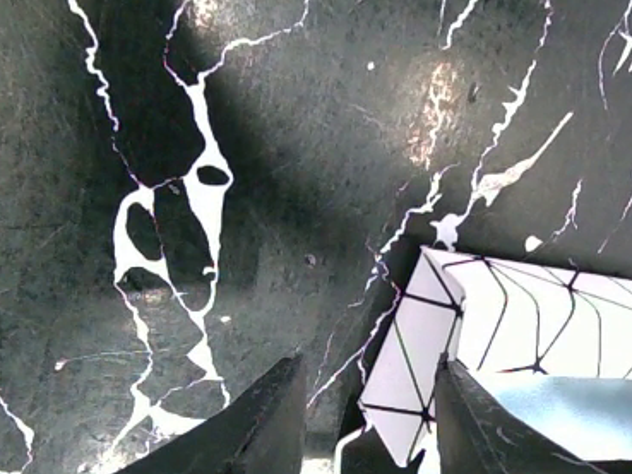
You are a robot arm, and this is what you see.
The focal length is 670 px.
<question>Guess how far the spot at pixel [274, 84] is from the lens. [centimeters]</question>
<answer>15.0 cm.</answer>
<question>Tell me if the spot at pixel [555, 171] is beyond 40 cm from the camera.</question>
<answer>No.</answer>
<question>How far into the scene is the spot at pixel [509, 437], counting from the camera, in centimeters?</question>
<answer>9.4 cm.</answer>
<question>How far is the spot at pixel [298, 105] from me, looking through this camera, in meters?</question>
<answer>0.153 m.</answer>
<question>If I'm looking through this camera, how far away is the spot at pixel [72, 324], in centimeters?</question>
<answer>15.7 cm.</answer>
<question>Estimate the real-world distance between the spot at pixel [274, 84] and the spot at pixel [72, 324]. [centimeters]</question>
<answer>7.1 cm.</answer>
